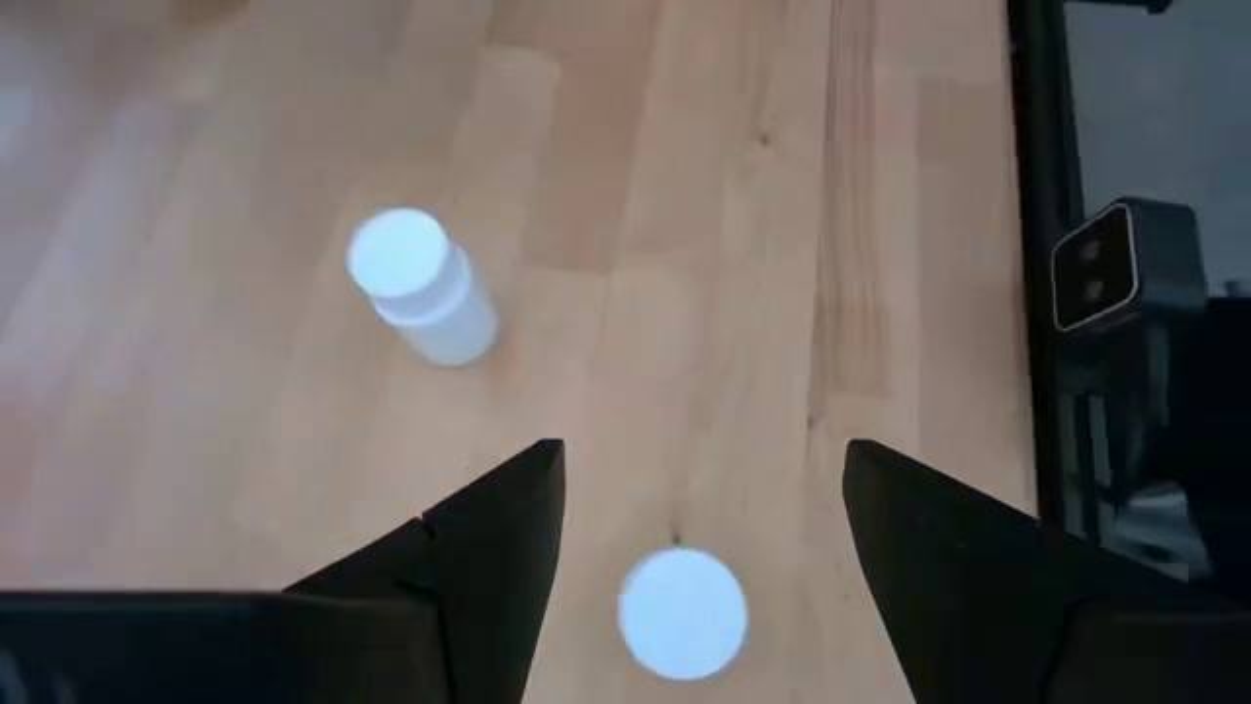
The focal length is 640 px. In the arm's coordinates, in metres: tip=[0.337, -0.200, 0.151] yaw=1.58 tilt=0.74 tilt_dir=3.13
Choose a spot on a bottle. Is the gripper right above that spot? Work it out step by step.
Bottle: at (683, 615)
Going straight down, the gripper lands at: (651, 555)
Gap right in the image ≈ 0.006 m
Gap up in the image ≈ -0.023 m
Image right, in the arm's axes = (cos(yaw), sin(yaw)) = (cos(1.58), sin(1.58)) = (-0.009, 1.000)
Image up, in the arm's axes = (-sin(yaw), cos(yaw)) = (-1.000, -0.009)
Move = gap right × image right + gap up × image up = 0.006 × (-0.009, 1.000) + (-0.023) × (-1.000, -0.009) = (0.023, 0.006) m
Target = tip + move = (0.337, -0.200) + (0.023, 0.006) = (0.360, -0.194) m
Distance to move = √(0.023² + 0.006²) = 0.024 m
Lined up (within 0.02 m)? 0.024 ≥ 0.02, so no
